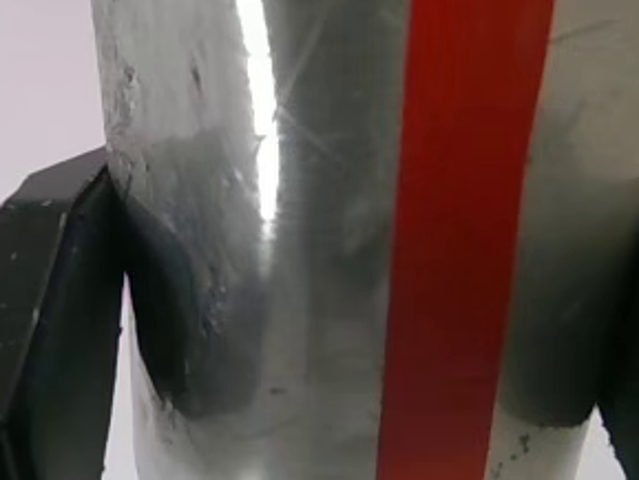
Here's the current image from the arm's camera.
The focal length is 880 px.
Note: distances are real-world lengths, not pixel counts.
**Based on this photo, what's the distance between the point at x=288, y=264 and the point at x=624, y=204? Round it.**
0.03 m.

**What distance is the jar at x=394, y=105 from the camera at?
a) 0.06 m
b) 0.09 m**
a) 0.06 m

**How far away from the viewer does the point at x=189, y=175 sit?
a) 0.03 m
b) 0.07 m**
b) 0.07 m

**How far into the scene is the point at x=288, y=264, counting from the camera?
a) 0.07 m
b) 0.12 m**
a) 0.07 m

